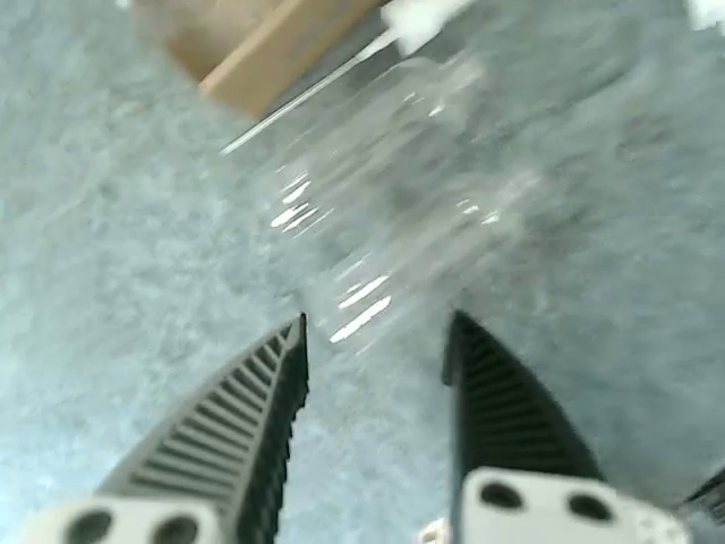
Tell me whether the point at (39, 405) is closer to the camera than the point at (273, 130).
No.
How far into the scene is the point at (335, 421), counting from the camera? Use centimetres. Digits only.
26
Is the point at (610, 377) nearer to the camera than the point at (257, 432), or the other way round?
point at (257, 432)
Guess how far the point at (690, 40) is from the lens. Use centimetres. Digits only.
21
